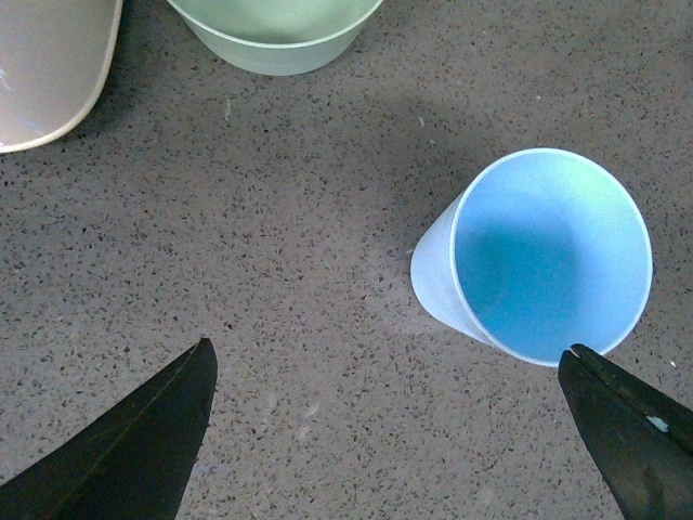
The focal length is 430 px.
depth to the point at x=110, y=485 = 6.3 cm
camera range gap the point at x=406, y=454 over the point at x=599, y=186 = 5.5 cm
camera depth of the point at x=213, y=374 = 10.0 cm
